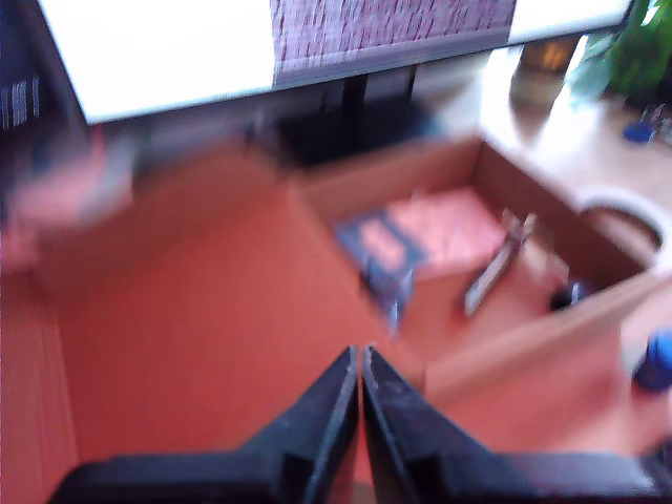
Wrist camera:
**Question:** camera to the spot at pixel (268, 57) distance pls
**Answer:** ~36 cm.

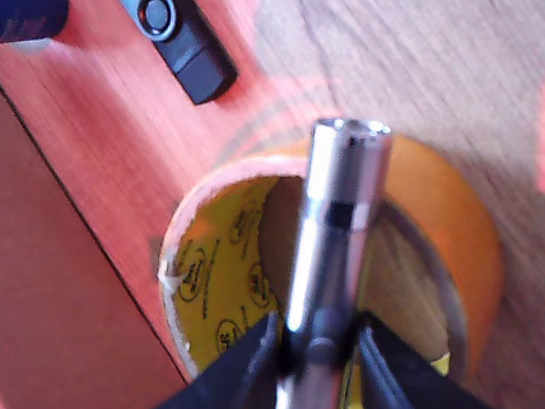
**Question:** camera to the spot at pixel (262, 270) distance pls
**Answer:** ~20 cm.

